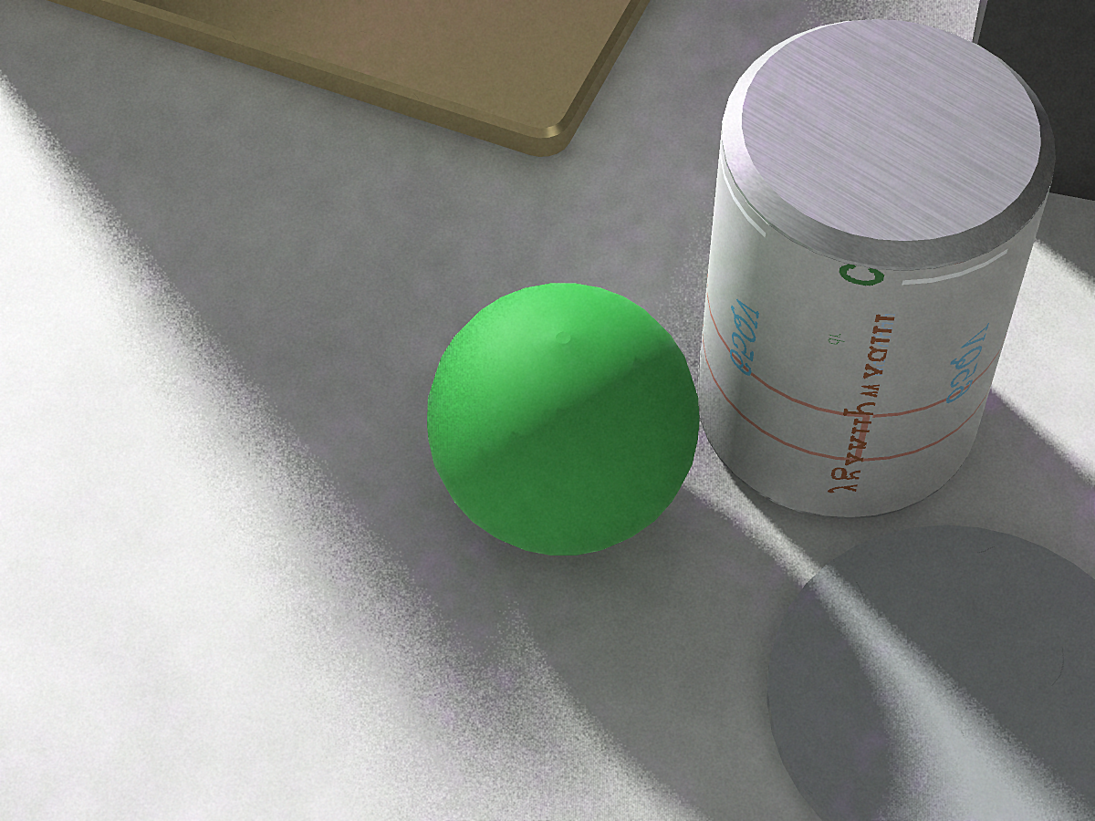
<question>The spot at (994, 795) or the spot at (1072, 117): which one is nearer the camera? Return JSON.</question>
<answer>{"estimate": "spot at (994, 795)"}</answer>
<question>Range to the can at (866, 262), in m? Return JSON.</question>
<answer>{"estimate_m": 0.437}</answer>
<question>How far is the spot at (237, 446) from where the picture was taken, in m? Return JSON.</question>
<answer>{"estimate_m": 0.539}</answer>
<question>Give me the depth of the spot at (83, 806). Use m. Return JSON.</question>
<answer>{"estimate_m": 0.481}</answer>
<question>Camera distance of the spot at (464, 41), in m? Return JSON.</question>
<answer>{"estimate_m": 0.606}</answer>
<question>Can you measure the spot at (572, 368) to the ball at (563, 419), in m? Return JSON.</question>
<answer>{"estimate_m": 0.012}</answer>
<question>Estimate how far from the lens the ball at (563, 419) is. Use m. Return JSON.</question>
<answer>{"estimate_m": 0.469}</answer>
